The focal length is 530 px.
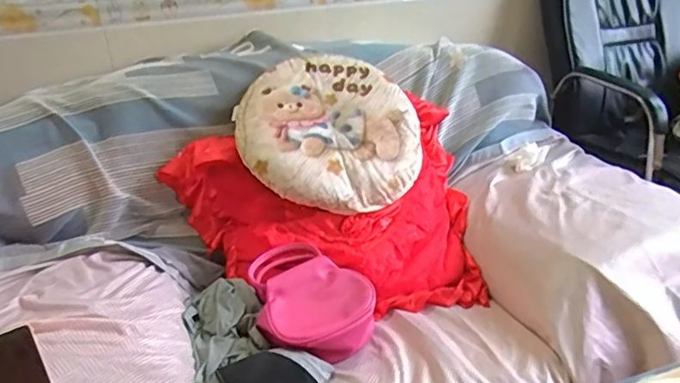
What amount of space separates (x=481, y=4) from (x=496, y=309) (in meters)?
0.97

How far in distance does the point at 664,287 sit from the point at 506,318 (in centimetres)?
26.0

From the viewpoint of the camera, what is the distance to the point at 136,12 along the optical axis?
1.35 m

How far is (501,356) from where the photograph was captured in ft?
2.80

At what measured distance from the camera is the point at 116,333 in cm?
79.5

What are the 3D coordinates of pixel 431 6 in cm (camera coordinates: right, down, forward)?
(26.1, -52.8, 150.6)

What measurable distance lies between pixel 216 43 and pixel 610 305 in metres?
1.13

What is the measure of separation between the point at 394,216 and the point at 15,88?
103.2 centimetres

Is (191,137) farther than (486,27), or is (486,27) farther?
(486,27)

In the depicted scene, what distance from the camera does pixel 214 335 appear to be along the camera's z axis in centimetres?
89.6

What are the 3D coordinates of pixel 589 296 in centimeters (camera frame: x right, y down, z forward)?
(40.9, 17.2, 86.5)

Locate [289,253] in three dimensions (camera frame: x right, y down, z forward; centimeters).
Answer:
(-9.6, 11.9, 101.0)

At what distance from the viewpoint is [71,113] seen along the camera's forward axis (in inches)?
43.82

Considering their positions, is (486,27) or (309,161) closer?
(309,161)

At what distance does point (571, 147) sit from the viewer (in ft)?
4.42

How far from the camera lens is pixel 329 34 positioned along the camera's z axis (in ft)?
4.79

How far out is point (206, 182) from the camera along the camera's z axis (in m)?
1.12

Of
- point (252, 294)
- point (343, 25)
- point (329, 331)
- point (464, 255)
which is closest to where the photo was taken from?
point (329, 331)

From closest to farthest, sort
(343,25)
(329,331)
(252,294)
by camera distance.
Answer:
(329,331), (252,294), (343,25)

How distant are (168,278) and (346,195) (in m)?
0.37

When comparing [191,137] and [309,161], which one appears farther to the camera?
[191,137]

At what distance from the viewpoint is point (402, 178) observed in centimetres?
107.4

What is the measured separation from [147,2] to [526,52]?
3.633ft
